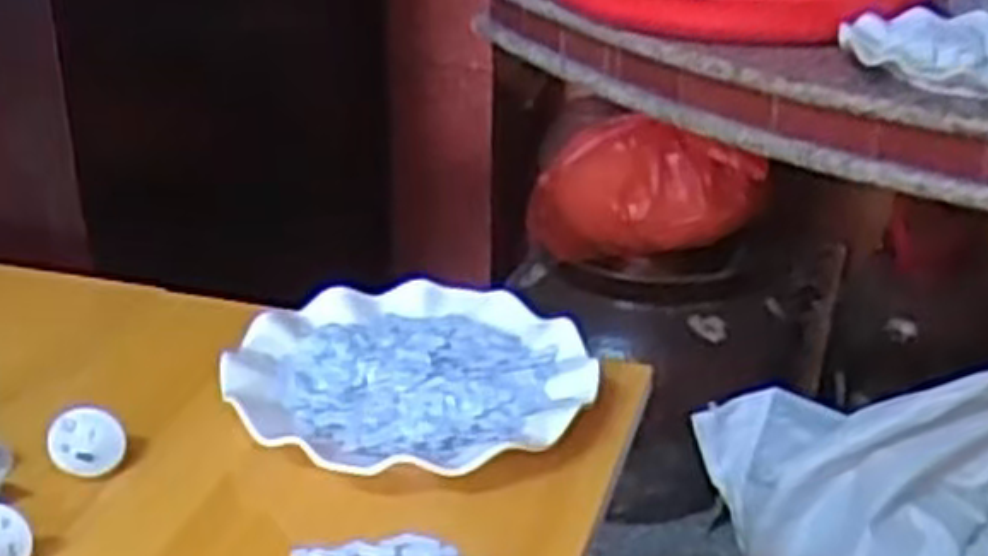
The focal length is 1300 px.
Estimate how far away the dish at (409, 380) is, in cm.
67.6
